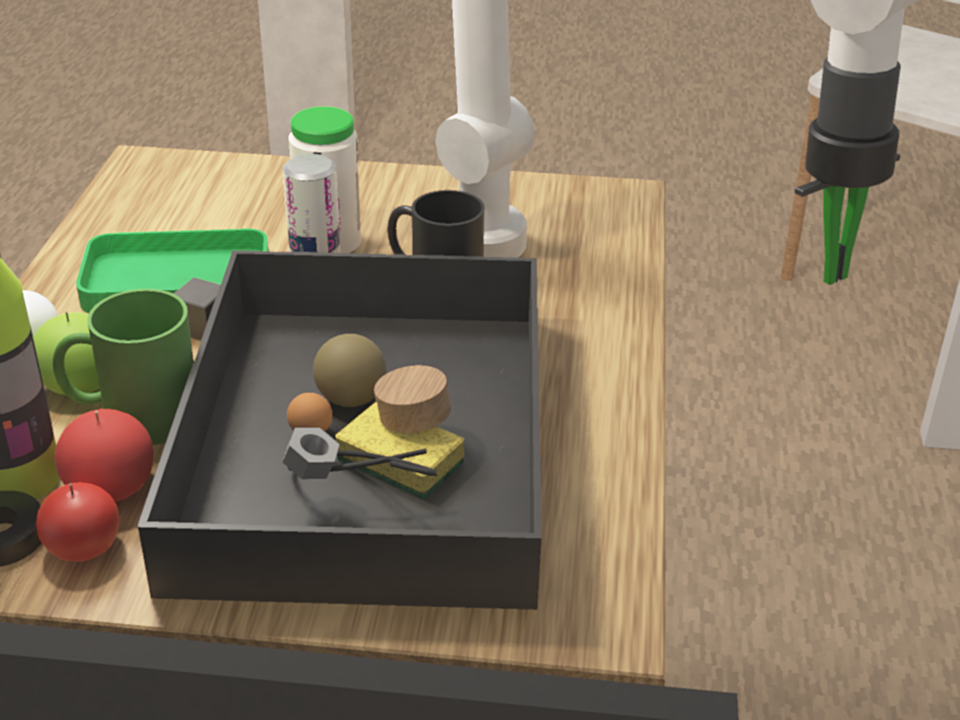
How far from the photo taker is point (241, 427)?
3.975 ft

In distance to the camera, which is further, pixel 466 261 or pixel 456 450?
pixel 466 261

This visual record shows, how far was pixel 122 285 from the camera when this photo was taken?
1402mm

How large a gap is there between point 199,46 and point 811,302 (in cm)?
203.9

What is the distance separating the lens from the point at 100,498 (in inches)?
41.60

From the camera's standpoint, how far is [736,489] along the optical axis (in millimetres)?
2368

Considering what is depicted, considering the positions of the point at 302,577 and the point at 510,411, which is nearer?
the point at 302,577

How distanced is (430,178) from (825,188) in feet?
1.936

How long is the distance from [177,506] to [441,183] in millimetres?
634

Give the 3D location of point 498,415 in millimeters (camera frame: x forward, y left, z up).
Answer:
(1231, -17, -51)

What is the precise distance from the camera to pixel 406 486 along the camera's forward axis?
3.739ft

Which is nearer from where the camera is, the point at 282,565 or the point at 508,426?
the point at 282,565

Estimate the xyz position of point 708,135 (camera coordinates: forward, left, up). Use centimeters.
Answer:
(351.7, -59.8, 58.7)

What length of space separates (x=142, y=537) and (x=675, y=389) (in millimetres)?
1724

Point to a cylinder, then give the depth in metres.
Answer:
(412,399), 1.142 metres

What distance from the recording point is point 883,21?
1041 mm

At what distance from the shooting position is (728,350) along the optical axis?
2.717m

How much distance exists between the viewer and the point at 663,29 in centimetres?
411.1
